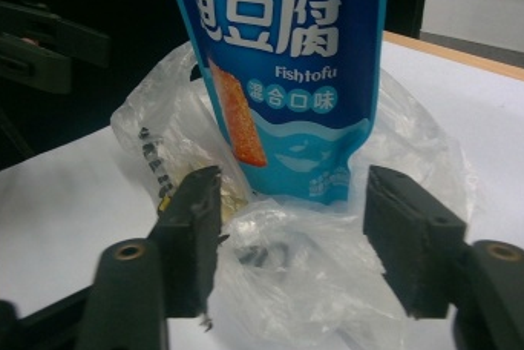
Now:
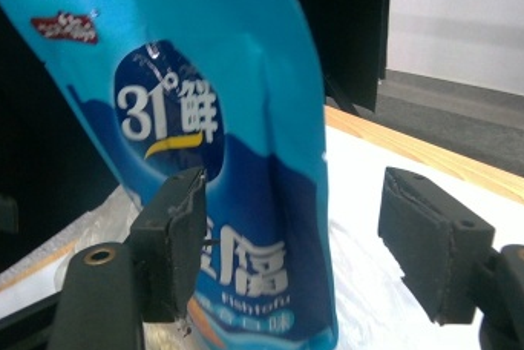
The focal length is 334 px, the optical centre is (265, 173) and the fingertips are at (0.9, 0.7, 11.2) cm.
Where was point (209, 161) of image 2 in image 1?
out of view
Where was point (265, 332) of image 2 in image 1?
[310, 111]
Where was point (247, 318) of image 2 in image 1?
[296, 94]
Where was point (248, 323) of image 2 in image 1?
[296, 99]
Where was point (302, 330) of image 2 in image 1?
[343, 116]
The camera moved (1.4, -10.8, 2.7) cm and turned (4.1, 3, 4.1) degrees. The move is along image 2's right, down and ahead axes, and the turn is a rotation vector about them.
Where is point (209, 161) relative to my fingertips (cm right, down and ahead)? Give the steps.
In image 1: out of view, so can't triangulate
Depth ≈ 14.1 cm
Right of the camera = (x − centre x) × depth / focal length = (209 − 265) × 14.1 / 334 = -2.4 cm
Down from the camera = (y − centre y) × depth / focal length = (161 − 173) × 14.1 / 334 = -0.5 cm
From the fingertips = (right, down, depth) − fingertips = (-2.4, -0.5, 14.1) − (0.9, 0.7, 11.2) = (-3.3, -1.2, 2.9) cm
Between the fingers? no
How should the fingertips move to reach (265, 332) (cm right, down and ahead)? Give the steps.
In image 1: (310, 111)
Lens distortion: small
With the camera's turn undone = (310, 111) rotated by (-4.1, -3, -4.1) degrees = (288, 133)
Parallax in y = 133 − 332 = -199 px
Pixels from centre = 133 − 173 = -40 px
Depth = (focal length × move down − pixels from centre × move ahead) / parallax = (334 × (-10.8) − (-40) × 2.7) / (-199) = (-3607.2 − (-108)) / (-199) = -3499.2 / (-199) = 17.6 cm
Right of the camera = (x − centre x) × depth / focal length = (265 − 265) × 17.6 / 334 = 0.0 cm
Down from the camera = (y − centre y) × depth / focal length = (332 − 173) × 17.6 / 334 = 8.4 cm
From the fingertips = (right, down, depth) − fingertips = (0.0, 8.4, 17.6) − (0.9, 0.7, 11.2) = (-0.9, 7.7, 6.4) cm
Between the fingers? no
